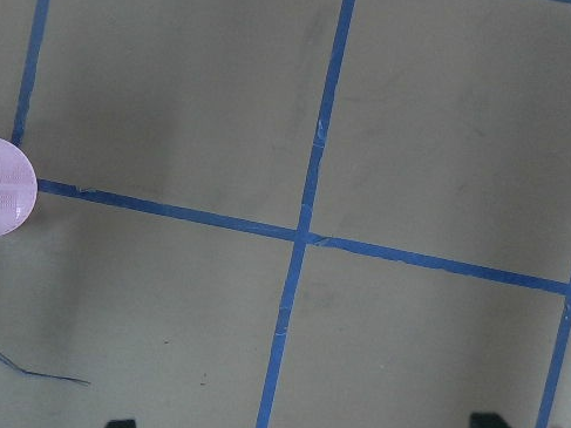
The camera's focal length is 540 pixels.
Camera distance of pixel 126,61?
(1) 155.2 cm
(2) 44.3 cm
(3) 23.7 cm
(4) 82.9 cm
(2) 44.3 cm
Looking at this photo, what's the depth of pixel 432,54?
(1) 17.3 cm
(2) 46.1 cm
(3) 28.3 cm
(2) 46.1 cm
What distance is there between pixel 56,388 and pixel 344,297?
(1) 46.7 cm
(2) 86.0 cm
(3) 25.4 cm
(3) 25.4 cm
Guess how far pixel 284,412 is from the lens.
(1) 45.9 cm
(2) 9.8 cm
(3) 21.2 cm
(1) 45.9 cm
